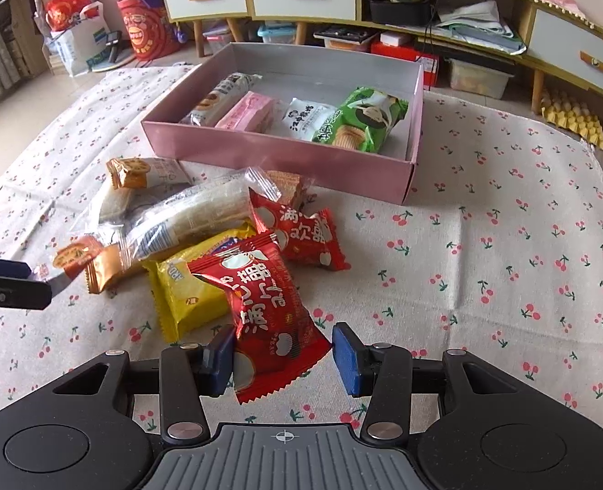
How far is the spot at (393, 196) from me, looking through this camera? about 0.268 meters
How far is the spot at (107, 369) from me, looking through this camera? about 0.073 meters
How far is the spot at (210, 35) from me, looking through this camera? about 1.151 meters
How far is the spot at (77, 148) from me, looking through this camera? about 0.362 meters
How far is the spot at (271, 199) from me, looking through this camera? about 0.246 meters
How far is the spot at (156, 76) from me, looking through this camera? about 0.457 meters
